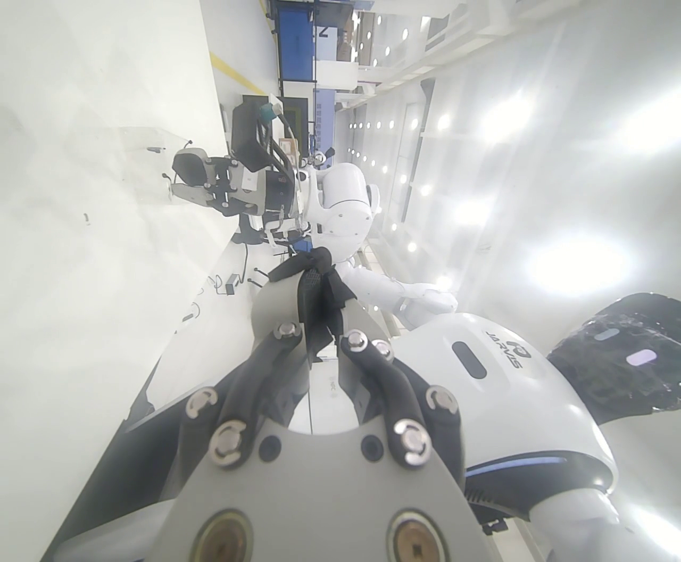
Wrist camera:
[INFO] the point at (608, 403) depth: 0.39 m
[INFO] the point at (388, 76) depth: 5.34 m
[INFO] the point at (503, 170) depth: 3.87 m
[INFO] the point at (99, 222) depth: 0.26 m
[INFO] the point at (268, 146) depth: 0.26 m
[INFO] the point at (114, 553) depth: 0.37 m
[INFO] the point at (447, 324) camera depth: 0.45 m
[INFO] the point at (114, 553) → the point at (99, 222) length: 0.51 m
